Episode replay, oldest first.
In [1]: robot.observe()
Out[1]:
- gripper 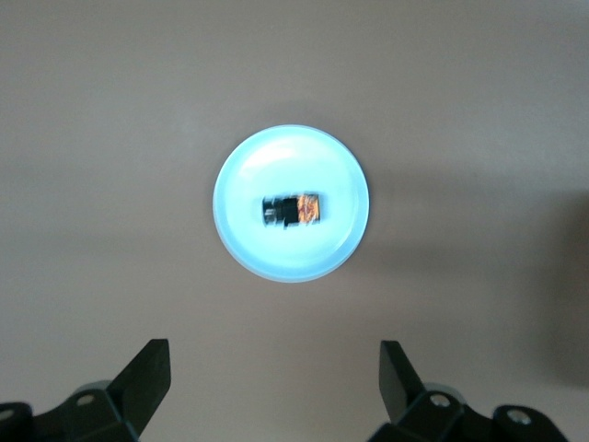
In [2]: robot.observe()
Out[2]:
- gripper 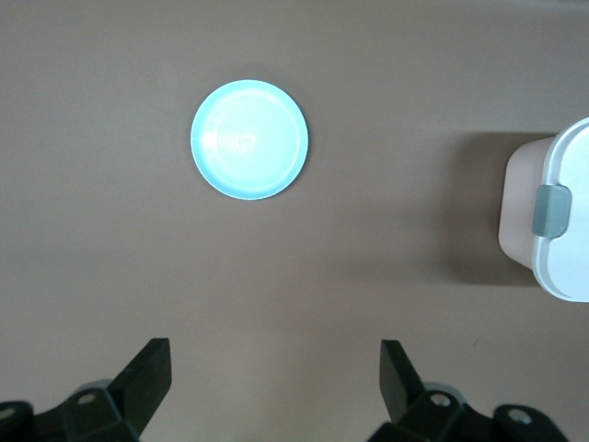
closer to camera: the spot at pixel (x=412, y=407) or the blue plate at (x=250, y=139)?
spot at pixel (x=412, y=407)
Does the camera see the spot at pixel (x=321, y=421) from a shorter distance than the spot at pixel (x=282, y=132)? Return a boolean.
False
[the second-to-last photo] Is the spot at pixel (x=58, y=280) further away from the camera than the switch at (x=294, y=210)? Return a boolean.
True
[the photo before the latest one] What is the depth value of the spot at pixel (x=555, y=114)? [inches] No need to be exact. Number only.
16
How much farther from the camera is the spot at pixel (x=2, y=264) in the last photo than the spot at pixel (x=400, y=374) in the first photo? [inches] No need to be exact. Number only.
19
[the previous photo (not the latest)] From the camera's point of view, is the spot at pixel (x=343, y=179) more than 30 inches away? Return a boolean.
False
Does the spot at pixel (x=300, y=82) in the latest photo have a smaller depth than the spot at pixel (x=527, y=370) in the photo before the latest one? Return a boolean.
False
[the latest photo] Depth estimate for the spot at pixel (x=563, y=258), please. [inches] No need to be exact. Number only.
18
